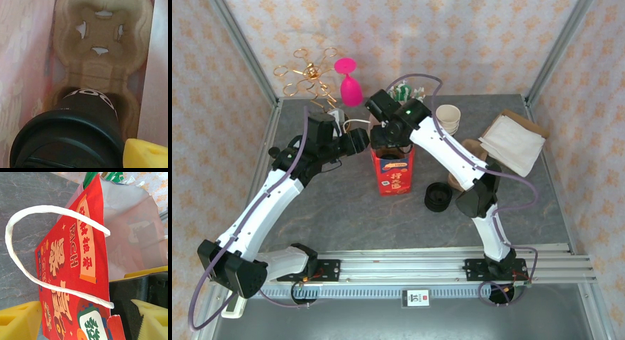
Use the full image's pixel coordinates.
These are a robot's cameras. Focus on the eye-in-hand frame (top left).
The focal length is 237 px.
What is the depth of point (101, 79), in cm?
25.8
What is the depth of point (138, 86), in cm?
26.8
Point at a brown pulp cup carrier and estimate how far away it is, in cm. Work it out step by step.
Location: (103, 45)
Opposite edges: (54, 52), (145, 62)
Span in the image = sqrt((145 - 54)**2 + (62 - 52)**2) = 92 px
Physical span ~ 9.8 cm
Distance = focal length * physical span / span in the image = 237 * 9.8 / 92 = 25.2 cm
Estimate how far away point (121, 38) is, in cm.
26.6
